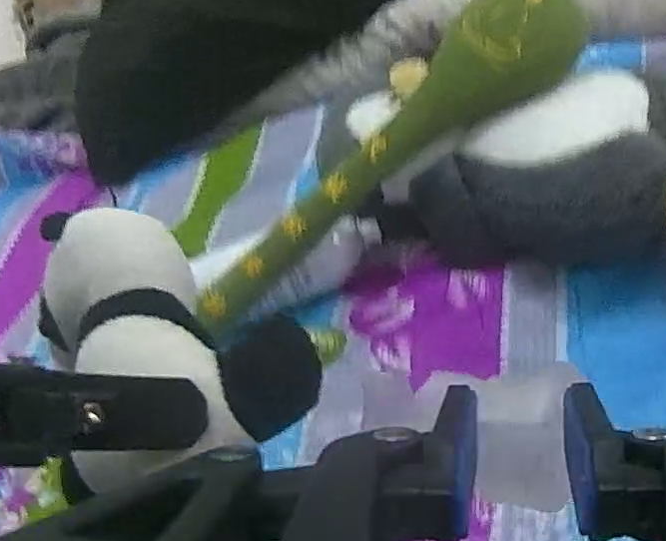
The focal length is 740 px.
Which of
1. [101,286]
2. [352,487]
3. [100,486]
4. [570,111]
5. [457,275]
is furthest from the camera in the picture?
[457,275]

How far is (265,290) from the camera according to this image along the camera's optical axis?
495 mm

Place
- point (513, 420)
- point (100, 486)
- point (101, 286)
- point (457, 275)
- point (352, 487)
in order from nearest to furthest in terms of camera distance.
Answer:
point (352, 487), point (513, 420), point (100, 486), point (101, 286), point (457, 275)

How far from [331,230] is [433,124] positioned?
0.098m

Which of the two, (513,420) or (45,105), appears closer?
(513,420)

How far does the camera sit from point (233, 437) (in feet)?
0.668

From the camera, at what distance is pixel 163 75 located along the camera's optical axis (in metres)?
0.721

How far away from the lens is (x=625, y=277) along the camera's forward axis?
0.465 metres

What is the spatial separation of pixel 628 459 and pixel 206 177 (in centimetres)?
64.9

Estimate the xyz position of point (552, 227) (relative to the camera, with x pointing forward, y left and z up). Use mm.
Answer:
(438, -133, 26)

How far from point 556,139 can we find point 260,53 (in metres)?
0.374

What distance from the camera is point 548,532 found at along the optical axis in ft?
1.113

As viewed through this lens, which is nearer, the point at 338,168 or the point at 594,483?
the point at 594,483

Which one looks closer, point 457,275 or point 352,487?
point 352,487

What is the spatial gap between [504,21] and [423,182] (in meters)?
0.124

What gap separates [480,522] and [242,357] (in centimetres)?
20.7

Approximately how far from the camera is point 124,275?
228 millimetres

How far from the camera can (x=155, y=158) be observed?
2.522 feet

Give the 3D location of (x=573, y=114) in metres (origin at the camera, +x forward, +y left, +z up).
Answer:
(0.455, -0.154, 0.102)

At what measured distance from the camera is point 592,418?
11.2cm

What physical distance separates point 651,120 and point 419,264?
7.61 inches

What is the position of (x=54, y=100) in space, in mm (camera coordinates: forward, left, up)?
(957, 393, 222)

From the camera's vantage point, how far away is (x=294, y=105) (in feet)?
2.442
